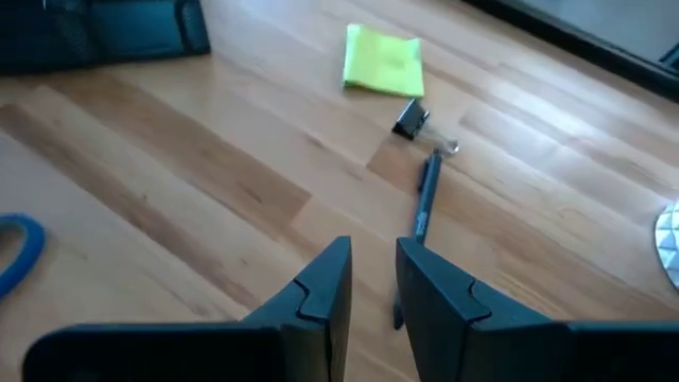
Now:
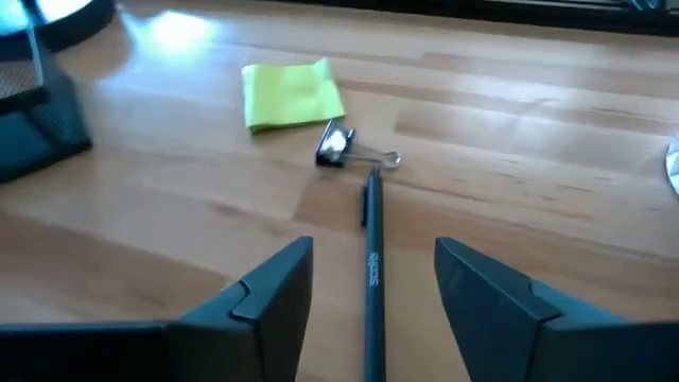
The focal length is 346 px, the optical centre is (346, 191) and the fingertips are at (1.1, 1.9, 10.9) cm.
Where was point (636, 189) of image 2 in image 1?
[628, 231]
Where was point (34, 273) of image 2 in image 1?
[163, 144]
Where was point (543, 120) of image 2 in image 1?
[578, 154]
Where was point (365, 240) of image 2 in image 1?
[418, 201]
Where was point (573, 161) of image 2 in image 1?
[588, 194]
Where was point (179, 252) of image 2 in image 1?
[275, 163]
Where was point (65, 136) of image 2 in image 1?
[193, 35]
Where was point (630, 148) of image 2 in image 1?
[636, 198]
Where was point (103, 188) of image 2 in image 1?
[218, 92]
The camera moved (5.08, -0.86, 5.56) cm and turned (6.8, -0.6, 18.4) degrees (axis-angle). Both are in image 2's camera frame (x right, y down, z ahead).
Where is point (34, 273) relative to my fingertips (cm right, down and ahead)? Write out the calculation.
In image 1: (163, 144)
Lens distortion: small
With the camera's turn undone = (163, 144) rotated by (-6.8, 0.6, -18.4) degrees = (168, 244)
Disparity in x = 168 - 34 = 134 px
Pixels from centre = 168 - 346 = -178 px
Depth = (focal length × move right - pixels from centre × move ahead) / disparity = (346 × 5.08 - (-178) × 5.56) / 134 = (1757.68 - (-989.68)) / 134 = 2747.36 / 134 = 20.5 cm
Right of the camera ≈ -18.7 cm
Down from the camera ≈ 4.9 cm
From the fingertips = (right, down, depth) - fingertips = (-18.7, 4.9, 20.5) - (1.1, 1.9, 10.9) = (-19.8, 3.0, 9.6) cm
Between the fingers? no
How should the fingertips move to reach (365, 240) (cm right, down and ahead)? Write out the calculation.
In image 1: (418, 201)
Lens distortion: small
With the camera's turn undone = (418, 201) rotated by (-6.8, 0.6, -18.4) degrees = (428, 218)
Disparity in x = 428 - 365 = 63 px
Pixels from centre = 428 - 346 = 82 px
Depth = (focal length × move right - pixels from centre × move ahead) / disparity = (346 × 5.08 - 82 × 5.56) / 63 = (1757.68 - 455.92) / 63 = 1301.76 / 63 = 20.7 cm
Right of the camera = (x - centre x) × depth / focal length = (365 - 346) × 20.7 / 346 = 1.1 cm
Down from the camera = (y - centre y) × depth / focal length = (240 - 191) × 20.7 / 346 = 2.9 cm
From the fingertips = (right, down, depth) - fingertips = (1.1, 2.9, 20.7) - (1.1, 1.9, 10.9) = (0.0, 1.0, 9.8) cm
Between the fingers? no
